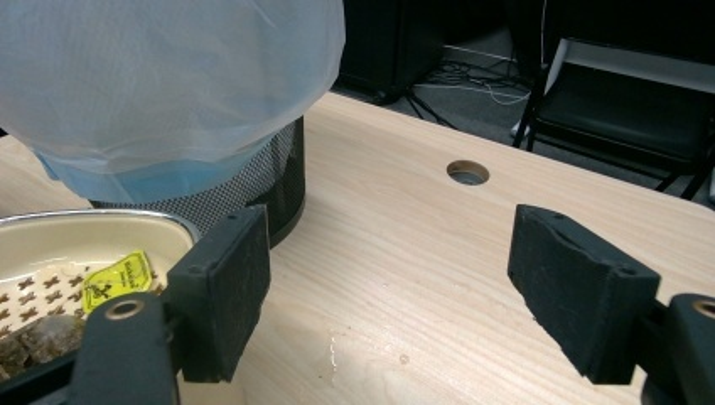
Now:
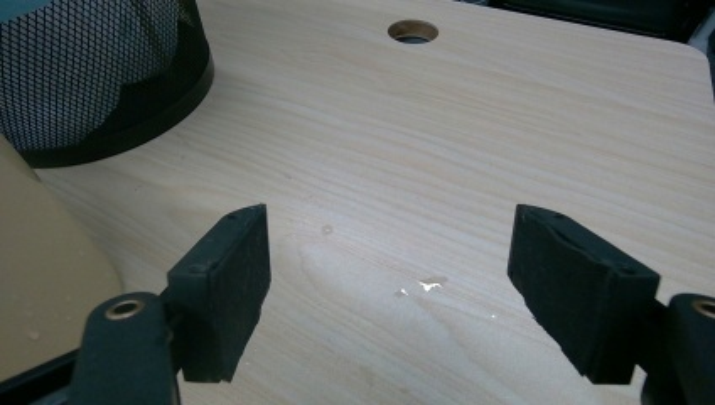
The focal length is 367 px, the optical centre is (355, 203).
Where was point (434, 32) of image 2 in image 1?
[485, 174]
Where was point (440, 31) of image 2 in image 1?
[491, 174]
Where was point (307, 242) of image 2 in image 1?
[388, 368]
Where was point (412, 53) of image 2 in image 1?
[468, 193]
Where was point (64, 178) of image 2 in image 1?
hidden
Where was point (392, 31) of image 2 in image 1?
[449, 168]
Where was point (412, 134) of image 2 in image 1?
[470, 274]
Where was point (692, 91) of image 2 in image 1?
[713, 255]
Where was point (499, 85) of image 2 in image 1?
hidden
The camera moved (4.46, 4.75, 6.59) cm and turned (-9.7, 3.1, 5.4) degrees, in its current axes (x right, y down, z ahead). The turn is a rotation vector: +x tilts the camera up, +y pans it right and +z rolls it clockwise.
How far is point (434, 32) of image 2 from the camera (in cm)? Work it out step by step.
In image 1: (485, 174)
Lens distortion: small
Corrected for the turn = (485, 174) rotated by (9.7, -3.1, -5.4) degrees = (460, 100)
Disparity in y = 100 − 32 = 68 px
Pixels from centre = 100 − 203 = -103 px
Depth = (focal length × move down − pixels from centre × move ahead) ÷ disparity = (367 × 4.75 − (-103) × 6.59) ÷ 68 = (1743.25 − (-678.77)) ÷ 68 = 2422.02 ÷ 68 = 35.6 cm
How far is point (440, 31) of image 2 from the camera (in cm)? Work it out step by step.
In image 1: (491, 174)
Lens distortion: small
Corrected for the turn = (491, 174) rotated by (9.7, -3.1, -5.4) degrees = (466, 99)
Disparity in y = 99 − 31 = 68 px
Pixels from centre = 99 − 203 = -104 px
Depth = (focal length × move down − pixels from centre × move ahead) ÷ disparity = (367 × 4.75 − (-104) × 6.59) ÷ 68 = (1743.25 − (-685.36)) ÷ 68 = 2428.61 ÷ 68 = 35.7 cm
